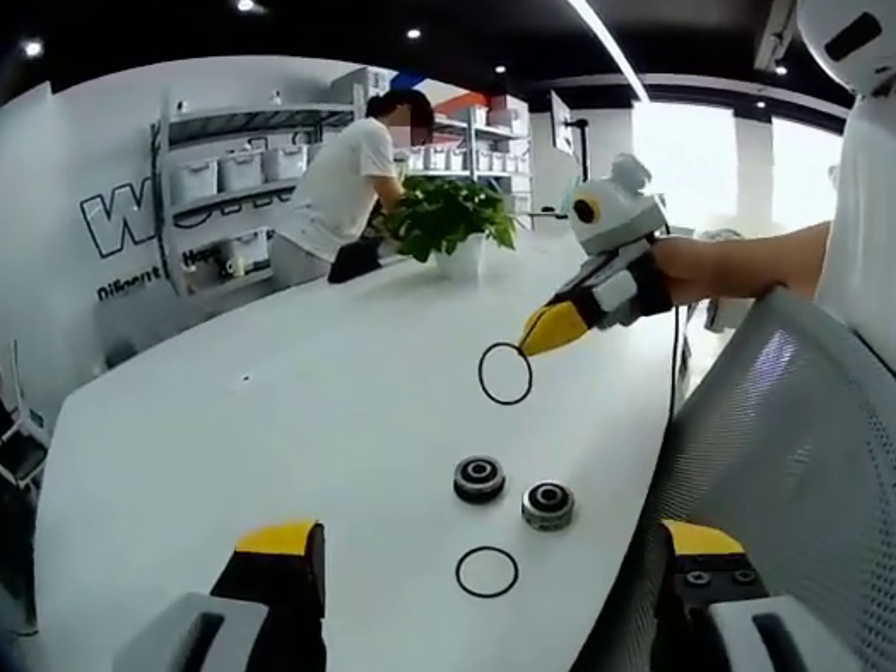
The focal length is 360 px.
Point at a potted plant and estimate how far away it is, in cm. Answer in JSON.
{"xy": [450, 211], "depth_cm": 85.5}
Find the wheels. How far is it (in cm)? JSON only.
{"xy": [479, 479], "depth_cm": 28.7}
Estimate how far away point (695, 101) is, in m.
3.73
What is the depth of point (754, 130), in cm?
351.0
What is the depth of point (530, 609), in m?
0.20
